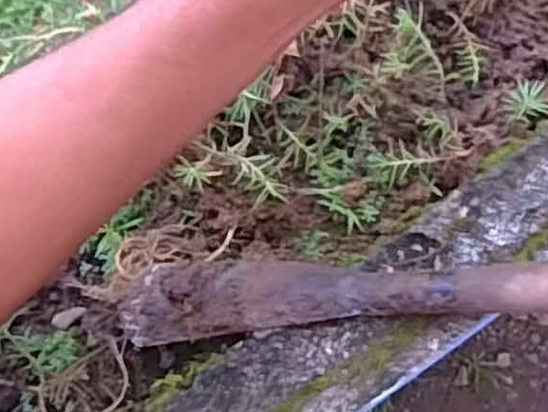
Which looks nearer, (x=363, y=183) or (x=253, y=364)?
(x=253, y=364)

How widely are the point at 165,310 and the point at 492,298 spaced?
0.538 feet

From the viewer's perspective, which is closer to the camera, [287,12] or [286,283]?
[287,12]

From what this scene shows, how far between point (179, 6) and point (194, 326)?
16.2 cm

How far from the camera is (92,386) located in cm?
40.0

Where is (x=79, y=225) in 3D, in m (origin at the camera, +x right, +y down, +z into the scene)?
(-0.078, 0.009, 0.304)

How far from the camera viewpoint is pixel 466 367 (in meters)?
1.379

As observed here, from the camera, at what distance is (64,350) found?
41.2 cm

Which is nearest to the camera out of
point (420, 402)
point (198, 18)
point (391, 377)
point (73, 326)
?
point (198, 18)

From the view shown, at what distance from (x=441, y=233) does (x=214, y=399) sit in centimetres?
14.4

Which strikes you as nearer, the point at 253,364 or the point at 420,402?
the point at 253,364

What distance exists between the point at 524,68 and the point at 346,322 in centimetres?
23.1

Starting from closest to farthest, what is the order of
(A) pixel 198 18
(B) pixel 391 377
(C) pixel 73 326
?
(A) pixel 198 18 < (B) pixel 391 377 < (C) pixel 73 326

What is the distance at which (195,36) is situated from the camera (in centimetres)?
27.4

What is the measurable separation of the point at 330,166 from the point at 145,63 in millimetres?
189

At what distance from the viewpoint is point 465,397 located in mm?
1359

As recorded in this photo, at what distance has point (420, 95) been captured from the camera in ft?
1.559

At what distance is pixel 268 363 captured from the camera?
35.8cm

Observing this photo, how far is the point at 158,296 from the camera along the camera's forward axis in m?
0.388

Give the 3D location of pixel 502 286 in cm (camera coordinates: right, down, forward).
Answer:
(10.7, 3.8, 33.8)

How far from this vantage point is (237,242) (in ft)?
1.410

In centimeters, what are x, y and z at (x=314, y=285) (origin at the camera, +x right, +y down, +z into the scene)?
(2.0, 4.0, 36.5)

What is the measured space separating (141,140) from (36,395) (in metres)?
0.186
